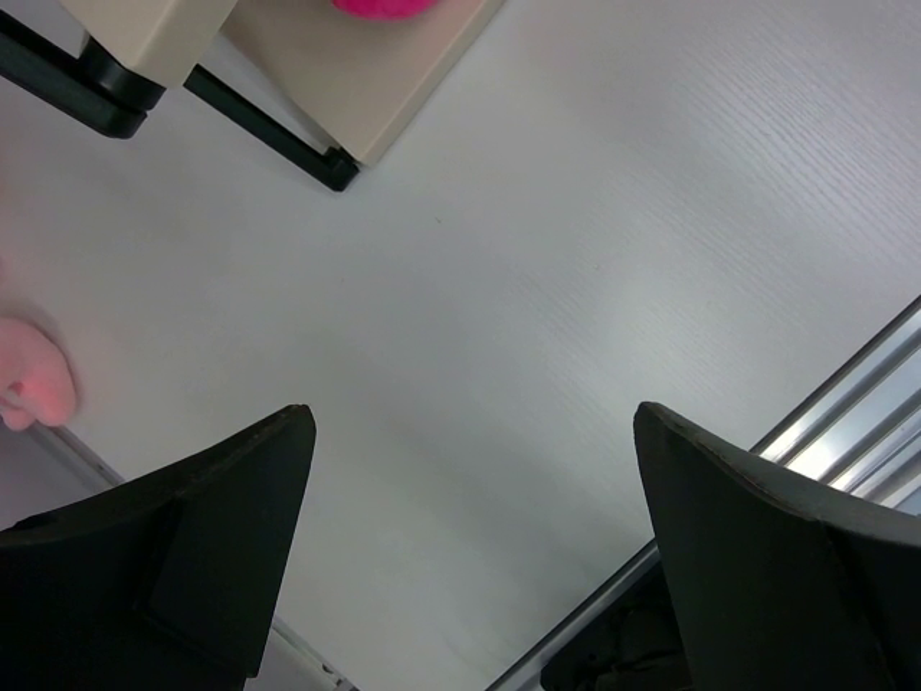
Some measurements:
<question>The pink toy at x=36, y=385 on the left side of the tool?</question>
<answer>Yes.</answer>
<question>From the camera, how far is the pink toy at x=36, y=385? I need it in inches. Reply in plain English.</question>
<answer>Looks like 17.3 inches.</answer>
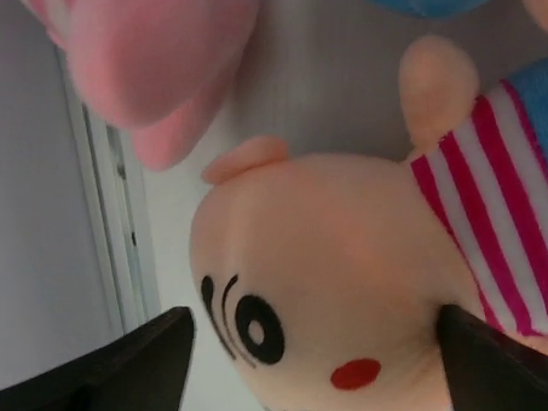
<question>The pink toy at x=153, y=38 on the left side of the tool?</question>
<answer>Yes.</answer>
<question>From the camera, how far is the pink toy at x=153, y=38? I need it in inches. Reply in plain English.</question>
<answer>Looks like 5.2 inches.</answer>
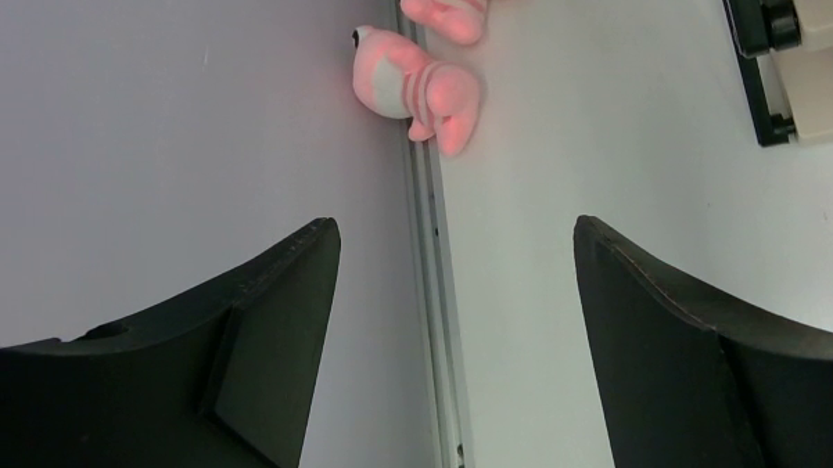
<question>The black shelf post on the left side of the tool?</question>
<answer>No.</answer>
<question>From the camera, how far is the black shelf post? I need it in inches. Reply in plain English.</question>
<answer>Looks like 10.6 inches.</answer>
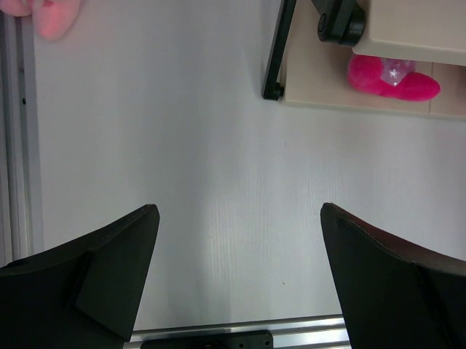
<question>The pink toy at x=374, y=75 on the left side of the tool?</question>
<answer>No.</answer>
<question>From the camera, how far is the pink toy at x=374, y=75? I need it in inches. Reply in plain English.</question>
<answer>Looks like 13.7 inches.</answer>
